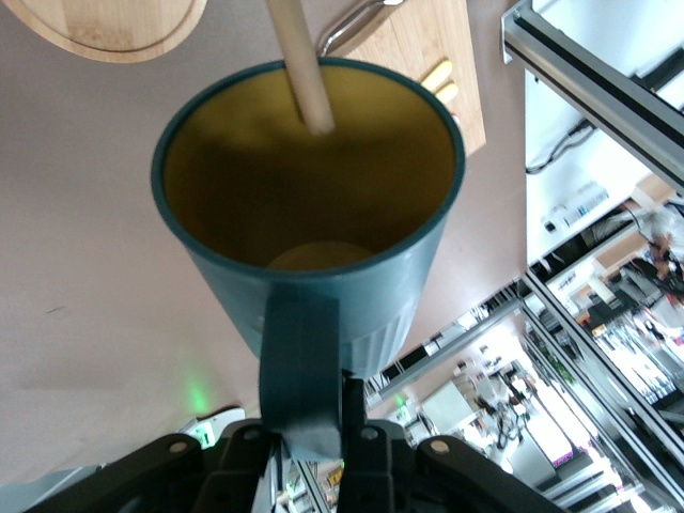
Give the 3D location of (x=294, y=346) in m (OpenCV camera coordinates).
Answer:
(-0.012, 0.019, 0.094)

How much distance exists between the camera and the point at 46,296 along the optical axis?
0.486m

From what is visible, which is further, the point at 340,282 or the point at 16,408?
the point at 16,408

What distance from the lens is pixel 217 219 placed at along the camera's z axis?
0.144 m

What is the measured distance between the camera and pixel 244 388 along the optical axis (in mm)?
1062

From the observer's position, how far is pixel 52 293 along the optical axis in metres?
0.487

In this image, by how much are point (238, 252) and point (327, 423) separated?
8.9cm

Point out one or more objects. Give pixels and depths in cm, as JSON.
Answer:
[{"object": "pale wooden rod", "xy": [301, 64], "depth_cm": 12.0}]

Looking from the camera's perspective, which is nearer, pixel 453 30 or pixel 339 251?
pixel 339 251

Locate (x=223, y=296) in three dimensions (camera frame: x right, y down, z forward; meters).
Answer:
(-0.032, 0.009, 0.108)

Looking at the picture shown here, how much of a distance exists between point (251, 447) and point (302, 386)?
35 mm

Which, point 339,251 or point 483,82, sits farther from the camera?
point 483,82

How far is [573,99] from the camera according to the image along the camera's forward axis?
1.555ft

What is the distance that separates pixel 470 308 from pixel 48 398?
1.351 m

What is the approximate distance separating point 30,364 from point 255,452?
0.622 metres

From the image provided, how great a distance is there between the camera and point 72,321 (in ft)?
1.774

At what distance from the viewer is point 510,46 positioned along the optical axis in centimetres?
52.2

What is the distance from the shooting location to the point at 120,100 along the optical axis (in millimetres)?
356
